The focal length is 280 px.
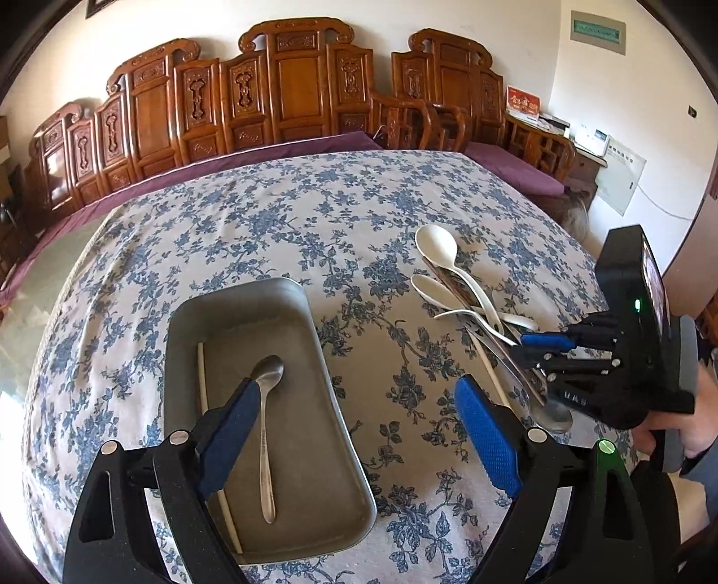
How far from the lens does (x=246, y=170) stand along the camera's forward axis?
541mm

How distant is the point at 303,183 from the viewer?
480mm

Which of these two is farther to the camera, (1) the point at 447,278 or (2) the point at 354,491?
(1) the point at 447,278

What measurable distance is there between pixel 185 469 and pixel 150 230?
0.51 meters

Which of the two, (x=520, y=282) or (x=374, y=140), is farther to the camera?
(x=374, y=140)

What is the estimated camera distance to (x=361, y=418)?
0.680ft

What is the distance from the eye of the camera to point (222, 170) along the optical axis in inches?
33.56

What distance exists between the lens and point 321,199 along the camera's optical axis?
43.7 centimetres

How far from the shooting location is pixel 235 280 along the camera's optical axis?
304 millimetres

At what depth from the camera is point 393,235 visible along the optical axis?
37.2 centimetres

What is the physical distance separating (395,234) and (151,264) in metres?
0.37

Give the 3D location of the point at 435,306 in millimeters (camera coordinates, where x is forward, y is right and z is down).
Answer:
(288, 82, 1)

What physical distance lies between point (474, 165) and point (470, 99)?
940mm

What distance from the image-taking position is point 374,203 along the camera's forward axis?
1.421ft

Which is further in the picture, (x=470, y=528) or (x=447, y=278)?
(x=447, y=278)

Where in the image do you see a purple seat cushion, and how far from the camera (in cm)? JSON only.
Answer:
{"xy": [511, 168], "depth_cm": 93.3}

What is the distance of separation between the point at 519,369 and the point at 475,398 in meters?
0.18

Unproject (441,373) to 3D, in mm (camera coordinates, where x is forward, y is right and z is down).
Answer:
(235, 75, 61)

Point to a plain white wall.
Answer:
(529, 41)
